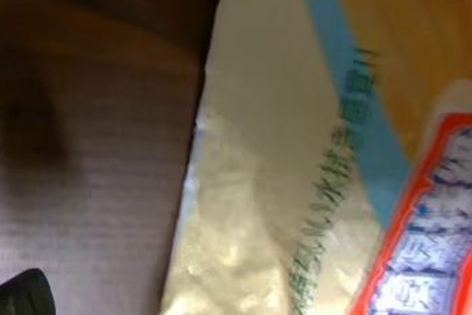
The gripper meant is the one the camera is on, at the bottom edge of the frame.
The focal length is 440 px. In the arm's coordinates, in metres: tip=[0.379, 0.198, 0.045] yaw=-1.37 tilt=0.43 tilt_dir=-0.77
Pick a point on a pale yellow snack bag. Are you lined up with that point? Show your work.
Pale yellow snack bag: at (392, 11)
Spot straight below the gripper: (232, 259)
Error right in the picture ~ 0.029 m
Error up in the picture ~ 0.061 m
Picture right, in the arm's axes = (cos(yaw), sin(yaw)) = (cos(-1.37), sin(-1.37)) = (0.199, -0.980)
Picture up, in the arm's axes = (-sin(yaw), cos(yaw)) = (0.980, 0.199)
Move = error right * picture right + error up * picture up = 0.029 * (0.199, -0.980) + 0.061 * (0.980, 0.199) = (0.066, -0.016) m
New position = tip + move = (0.379, 0.198) + (0.066, -0.016) = (0.445, 0.182) m
Distance to move = sqrt(0.066**2 + (-0.016)**2) = 0.068 m
Lined up (within 0.02 m)? 0.068 >= 0.02, so no
